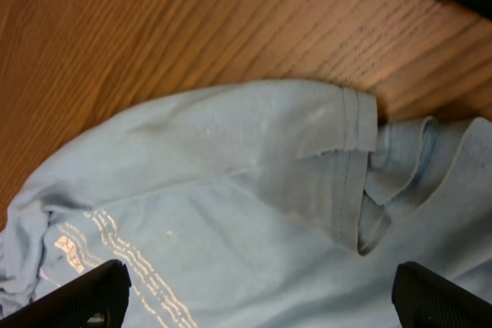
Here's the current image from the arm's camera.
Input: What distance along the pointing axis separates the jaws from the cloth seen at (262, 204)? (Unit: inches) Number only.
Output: 3.3
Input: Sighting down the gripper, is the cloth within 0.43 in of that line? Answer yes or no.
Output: no
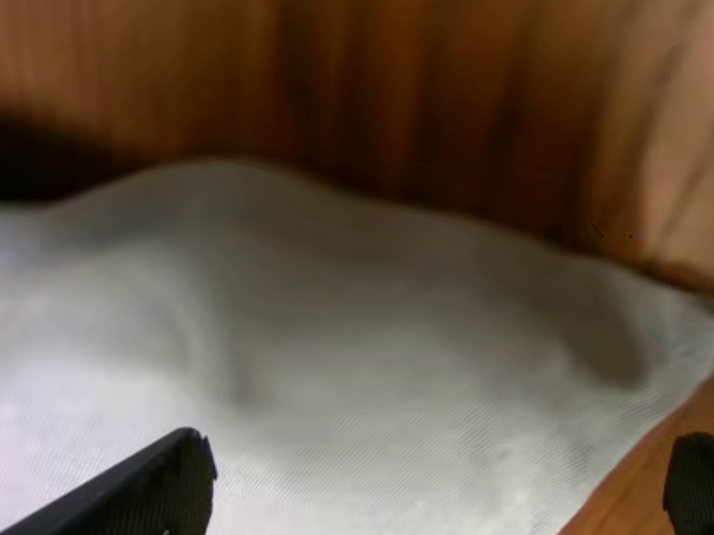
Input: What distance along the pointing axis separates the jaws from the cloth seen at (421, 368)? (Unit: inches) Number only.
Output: 0.8
